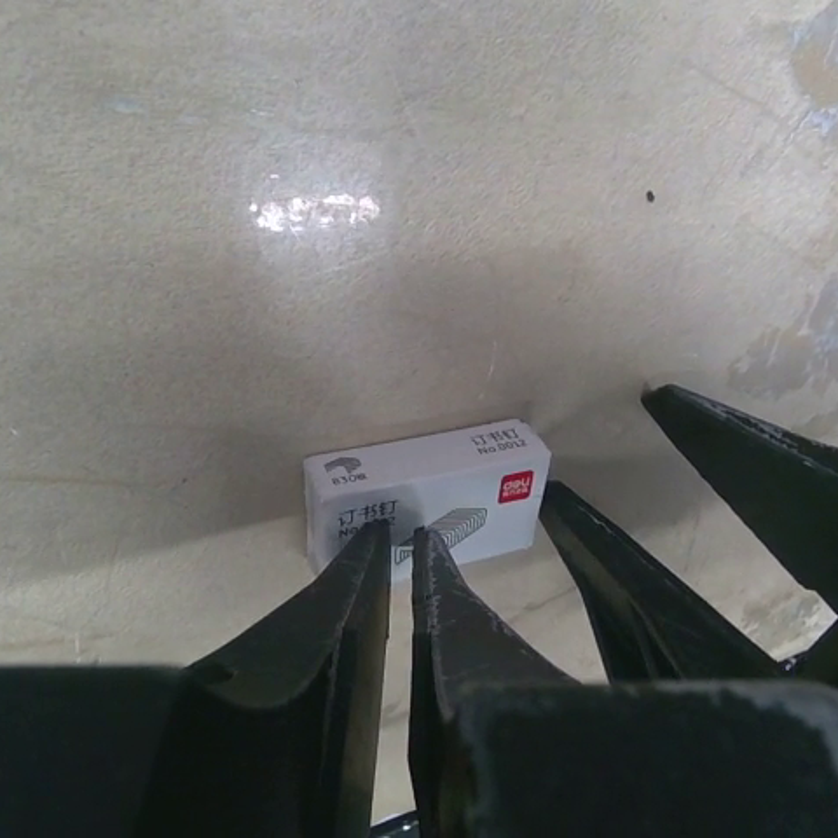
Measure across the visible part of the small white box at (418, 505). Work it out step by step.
Real span ~ 5.6 cm
Edge pixels: (307, 526), (544, 483)
Apparent span = sqrt((544 - 307)**2 + (526 - 483)**2) = 241 px
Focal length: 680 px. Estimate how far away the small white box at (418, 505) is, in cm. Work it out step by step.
Distance = focal length * real span / apparent span = 680 * 5.6 / 241 = 15.8 cm
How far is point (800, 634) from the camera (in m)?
0.334
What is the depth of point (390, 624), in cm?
8.9
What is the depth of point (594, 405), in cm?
17.8
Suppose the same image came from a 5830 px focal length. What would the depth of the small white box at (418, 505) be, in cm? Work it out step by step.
Distance = focal length * real span / apparent span = 5830 * 5.6 / 241 = 135.5 cm
